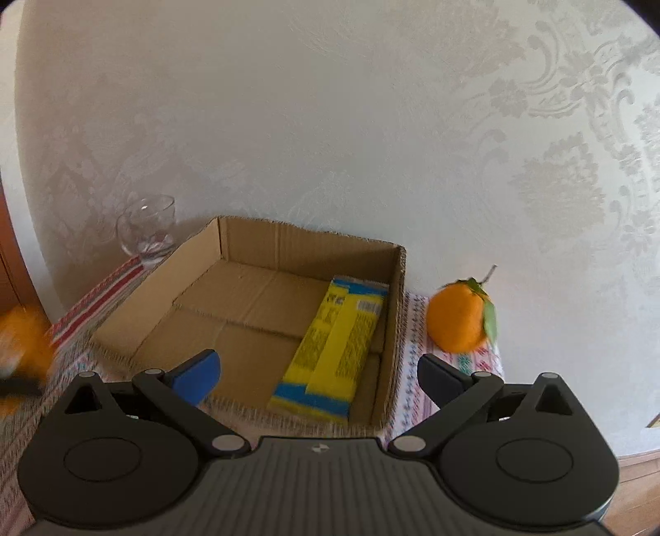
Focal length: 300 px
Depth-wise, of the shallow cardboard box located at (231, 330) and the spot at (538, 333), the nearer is the shallow cardboard box located at (231, 330).
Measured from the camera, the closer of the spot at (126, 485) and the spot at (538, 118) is the spot at (126, 485).
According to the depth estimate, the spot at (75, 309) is 0.328 m from the camera.
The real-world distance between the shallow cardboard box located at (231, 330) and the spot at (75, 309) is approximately 0.247 m.
